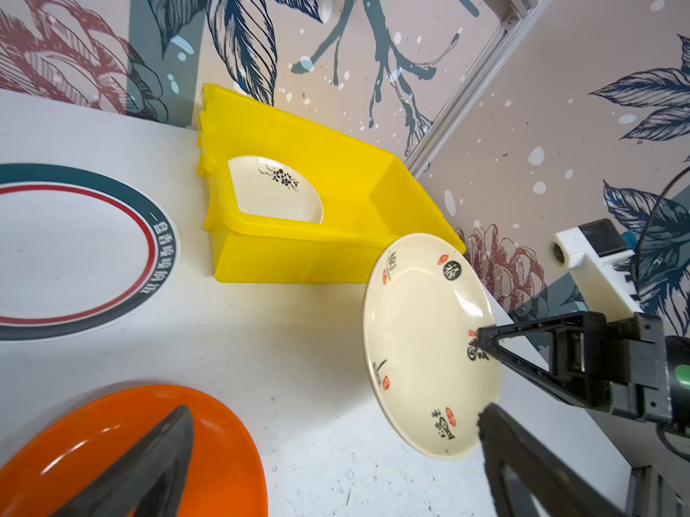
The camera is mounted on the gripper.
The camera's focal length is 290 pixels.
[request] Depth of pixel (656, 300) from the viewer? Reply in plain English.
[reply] From where the picture was taken, pixel (656, 300) is about 50.3 centimetres away.
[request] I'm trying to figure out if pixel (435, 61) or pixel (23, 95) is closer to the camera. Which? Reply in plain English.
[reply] Looking at pixel (435, 61) and pixel (23, 95), the camera sits closer to pixel (23, 95).
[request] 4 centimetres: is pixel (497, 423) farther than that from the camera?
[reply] Yes
